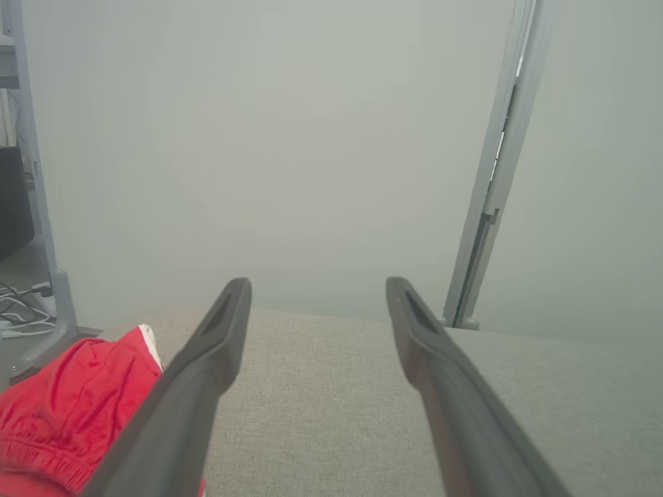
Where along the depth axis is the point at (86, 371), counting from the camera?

26.1 cm

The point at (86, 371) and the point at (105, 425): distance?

5.2 cm

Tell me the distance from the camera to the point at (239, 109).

68.0 cm

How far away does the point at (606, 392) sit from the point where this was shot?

37.1 cm

